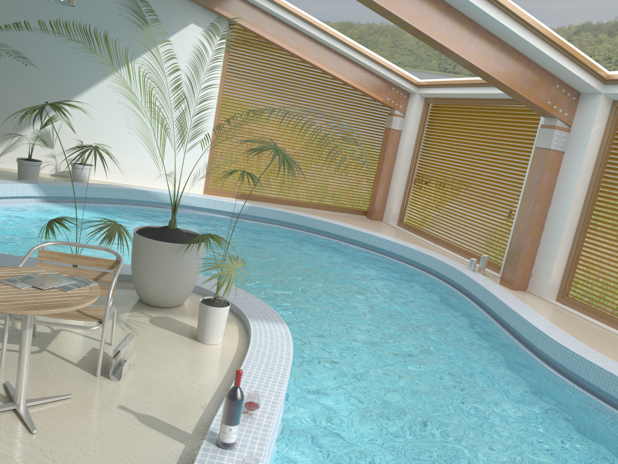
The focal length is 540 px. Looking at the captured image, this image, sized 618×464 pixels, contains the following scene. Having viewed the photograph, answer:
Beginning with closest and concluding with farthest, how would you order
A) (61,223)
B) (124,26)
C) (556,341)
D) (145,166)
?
(61,223) < (556,341) < (124,26) < (145,166)

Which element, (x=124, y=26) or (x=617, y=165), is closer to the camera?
(x=617, y=165)

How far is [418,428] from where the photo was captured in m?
4.14

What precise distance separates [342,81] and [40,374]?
980cm

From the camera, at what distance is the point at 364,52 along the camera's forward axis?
11.3m

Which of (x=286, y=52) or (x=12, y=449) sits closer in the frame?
(x=12, y=449)

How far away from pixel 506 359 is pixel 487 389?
105 centimetres

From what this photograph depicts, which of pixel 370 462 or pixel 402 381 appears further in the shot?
pixel 402 381

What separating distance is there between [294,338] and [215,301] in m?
1.37

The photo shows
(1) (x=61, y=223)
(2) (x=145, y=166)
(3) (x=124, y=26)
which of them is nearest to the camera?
(1) (x=61, y=223)

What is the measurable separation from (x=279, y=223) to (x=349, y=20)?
962 cm

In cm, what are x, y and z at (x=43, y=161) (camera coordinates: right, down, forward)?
(-520, -139, 1050)

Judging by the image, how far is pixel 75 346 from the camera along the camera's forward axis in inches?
151

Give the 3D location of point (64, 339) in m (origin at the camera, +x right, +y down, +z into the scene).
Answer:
(-1.79, 0.78, 3.92)

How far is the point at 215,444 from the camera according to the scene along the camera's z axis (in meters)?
2.89

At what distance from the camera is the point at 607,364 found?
5424 millimetres

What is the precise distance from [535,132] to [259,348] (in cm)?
713

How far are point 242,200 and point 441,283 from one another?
504cm

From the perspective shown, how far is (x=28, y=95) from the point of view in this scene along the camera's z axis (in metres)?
10.1

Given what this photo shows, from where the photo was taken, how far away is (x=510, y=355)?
20.1 feet

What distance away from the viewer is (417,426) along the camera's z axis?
415cm

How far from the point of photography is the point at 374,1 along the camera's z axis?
648 centimetres

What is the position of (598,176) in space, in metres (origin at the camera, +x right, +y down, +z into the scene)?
(4.14, -0.80, 7.65)
